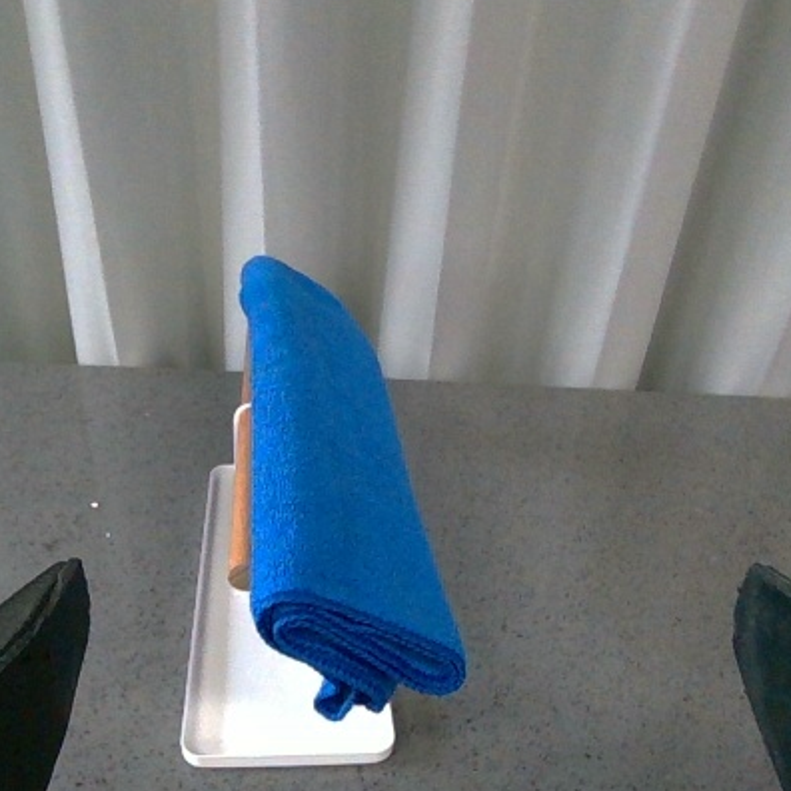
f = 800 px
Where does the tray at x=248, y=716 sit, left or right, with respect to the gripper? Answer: The tray at x=248, y=716? left.
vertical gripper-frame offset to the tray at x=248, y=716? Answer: Nudge it 0.268 m down.
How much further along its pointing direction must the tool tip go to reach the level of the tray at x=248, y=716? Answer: About 0.207 m.
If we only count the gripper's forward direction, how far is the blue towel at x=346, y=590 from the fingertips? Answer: 0.151 m in the pointing direction.
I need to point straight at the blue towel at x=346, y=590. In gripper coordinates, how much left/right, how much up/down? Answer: Move 0.003 m left and 0.133 m down.
